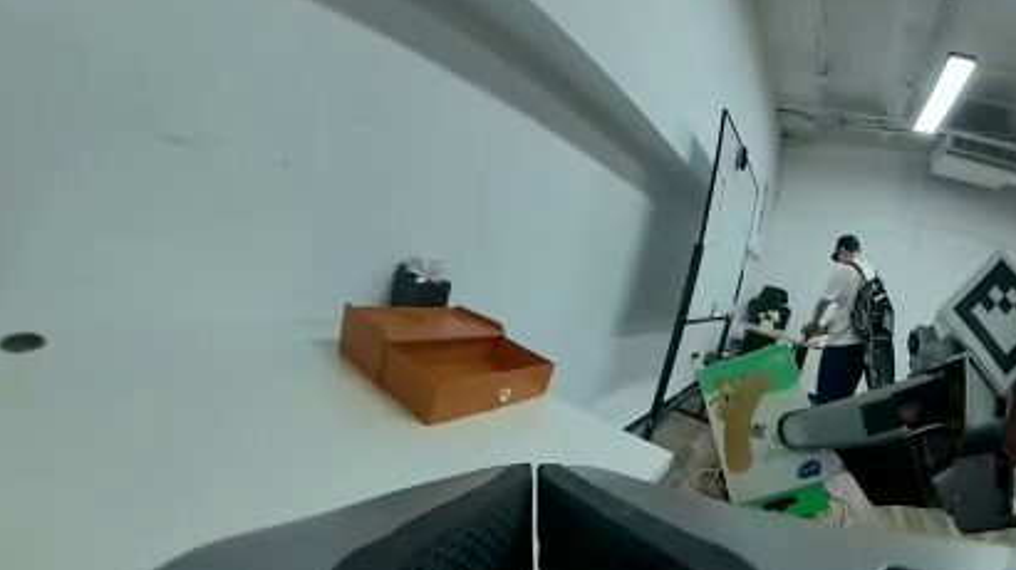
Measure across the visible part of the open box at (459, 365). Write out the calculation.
Physical size ~ 39.0 cm
Edges: (353, 365), (551, 365)
Apparent size = 551 - 353 = 198 px
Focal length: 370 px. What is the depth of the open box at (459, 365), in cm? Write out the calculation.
Depth = focal length * physical size / apparent size = 370 * 39.0 / 198 = 72.9 cm
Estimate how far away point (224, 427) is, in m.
0.387
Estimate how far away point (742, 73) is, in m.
2.495
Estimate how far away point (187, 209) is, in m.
0.551
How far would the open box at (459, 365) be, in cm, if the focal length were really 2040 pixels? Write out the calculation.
Depth = focal length * physical size / apparent size = 2040 * 39.0 / 198 = 401.8 cm
